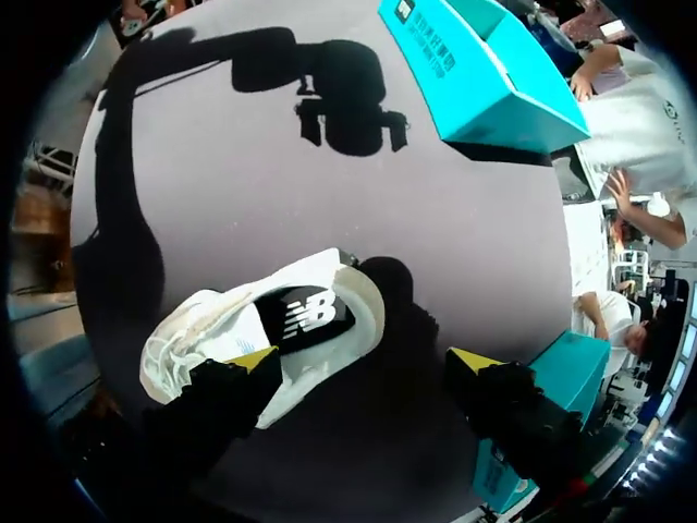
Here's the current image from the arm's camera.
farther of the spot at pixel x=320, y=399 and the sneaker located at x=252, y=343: the spot at pixel x=320, y=399
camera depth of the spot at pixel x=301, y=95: 22.4 cm
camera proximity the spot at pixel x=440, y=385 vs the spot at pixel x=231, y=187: the spot at pixel x=231, y=187
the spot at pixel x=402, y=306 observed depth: 26.5 cm
